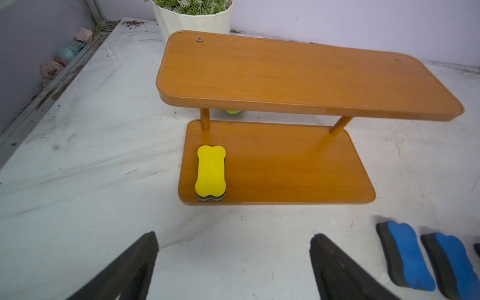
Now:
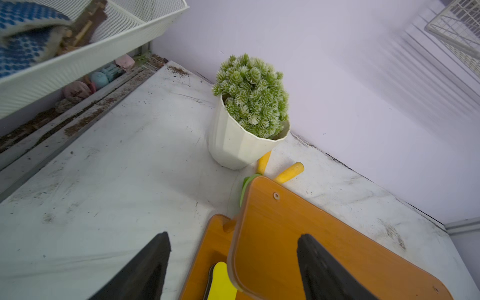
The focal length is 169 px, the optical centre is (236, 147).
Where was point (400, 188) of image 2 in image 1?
[408, 46]
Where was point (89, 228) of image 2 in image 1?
[88, 147]
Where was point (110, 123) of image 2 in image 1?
[83, 78]
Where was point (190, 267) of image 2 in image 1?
[179, 153]
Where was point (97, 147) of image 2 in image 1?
[77, 97]
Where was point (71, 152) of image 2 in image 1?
[58, 105]
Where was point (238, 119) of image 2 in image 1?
[171, 8]
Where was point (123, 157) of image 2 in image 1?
[101, 97]
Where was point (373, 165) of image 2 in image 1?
[366, 30]
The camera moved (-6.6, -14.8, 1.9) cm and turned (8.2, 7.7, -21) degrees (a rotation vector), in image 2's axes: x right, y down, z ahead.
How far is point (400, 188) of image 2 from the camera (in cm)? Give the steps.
Match in image 1: (408, 46)
Lens distortion: small, but non-square pixels can throw off triangulation
Estimated depth ≈ 57.3 cm
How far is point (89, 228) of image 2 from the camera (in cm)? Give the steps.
Match in image 1: (88, 147)
Lens distortion: small, but non-square pixels can throw off triangulation
Estimated depth ≈ 20.9 cm
